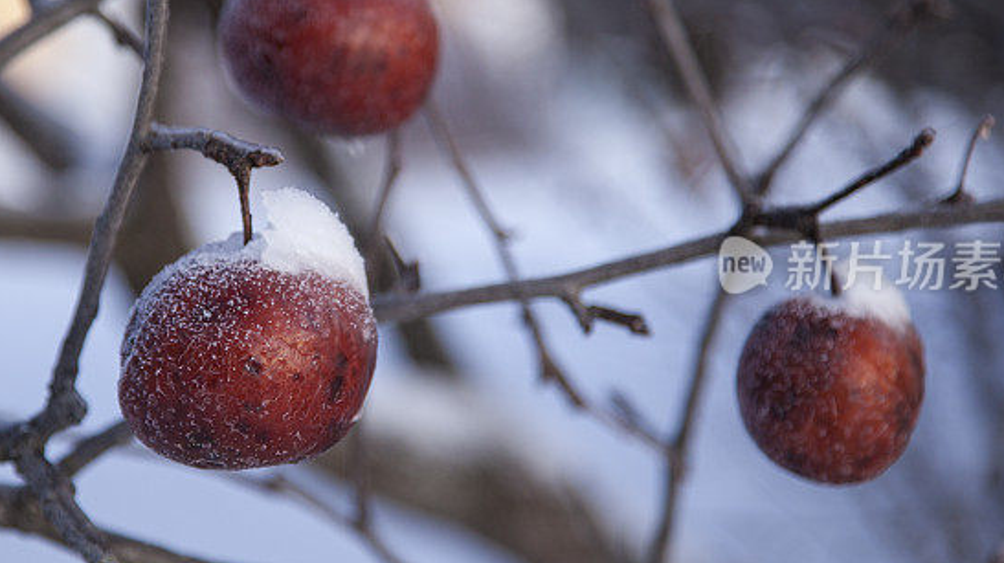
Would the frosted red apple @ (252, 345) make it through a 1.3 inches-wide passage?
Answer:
No
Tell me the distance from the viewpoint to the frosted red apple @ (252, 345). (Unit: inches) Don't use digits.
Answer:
Fifteen inches
